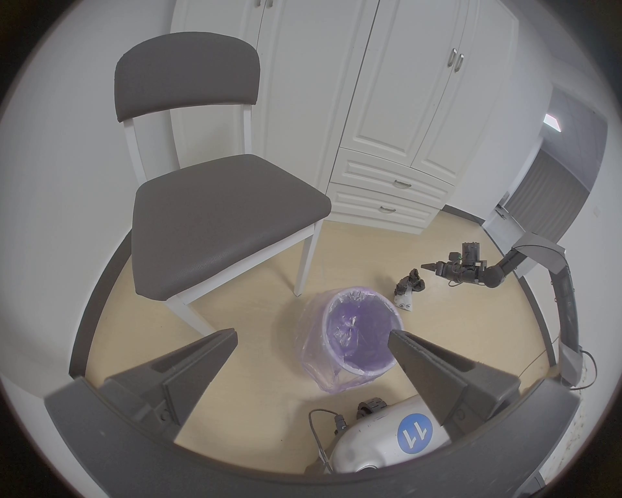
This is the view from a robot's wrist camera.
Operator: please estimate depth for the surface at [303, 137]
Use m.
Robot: 0.65 metres
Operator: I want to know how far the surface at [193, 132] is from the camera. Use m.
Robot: 0.56 metres
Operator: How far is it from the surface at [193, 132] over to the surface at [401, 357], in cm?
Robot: 96 centimetres
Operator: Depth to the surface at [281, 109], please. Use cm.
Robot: 55 centimetres
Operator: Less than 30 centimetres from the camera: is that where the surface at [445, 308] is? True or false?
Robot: False
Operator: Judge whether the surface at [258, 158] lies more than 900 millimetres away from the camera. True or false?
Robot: False
